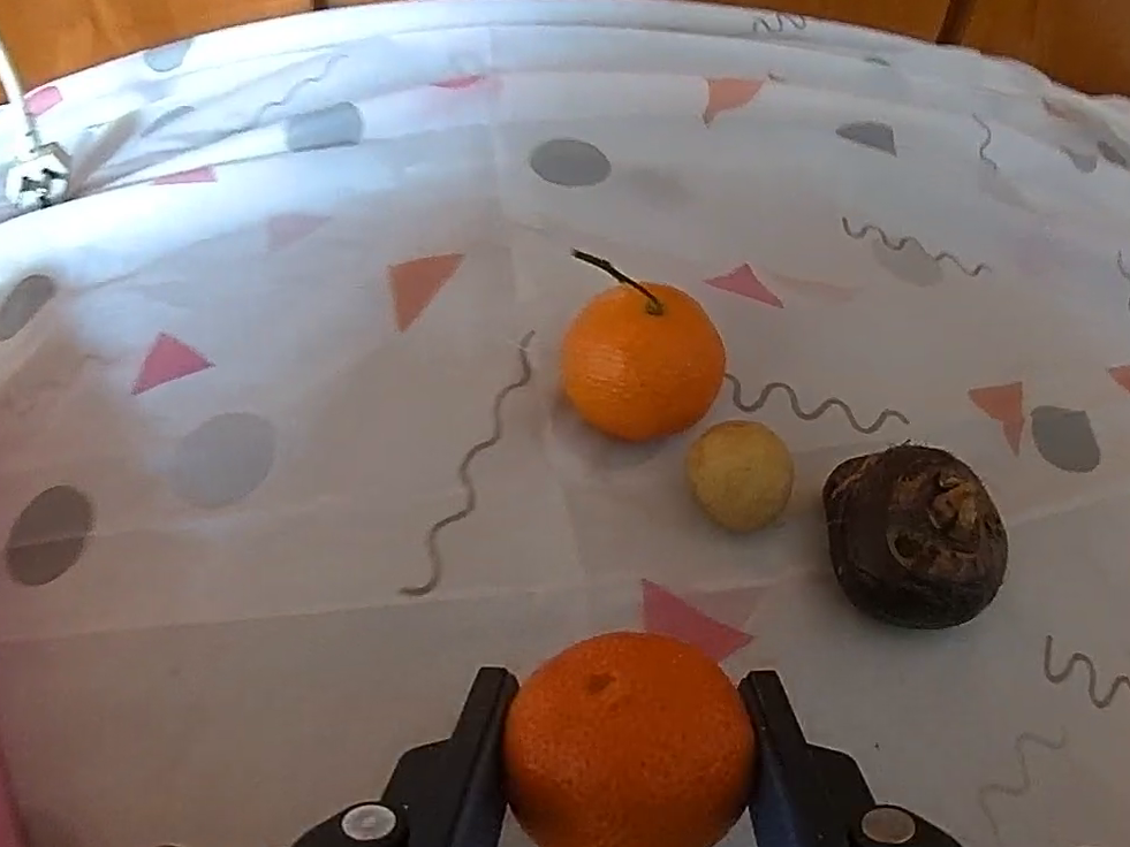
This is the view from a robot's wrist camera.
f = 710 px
Is `depth(the small yellow fruit at (741, 475)) - depth(the orange at (631, 755))` positive or negative? Answer: positive
After a quarter turn clockwise of the image, which of the orange at (631, 755) or the small yellow fruit at (741, 475) lies closer to the left edge? Answer: the orange
Were the two exactly the same model, which would appear tinier in this gripper's view, the orange at (631, 755) or the small yellow fruit at (741, 475)? Answer: the small yellow fruit
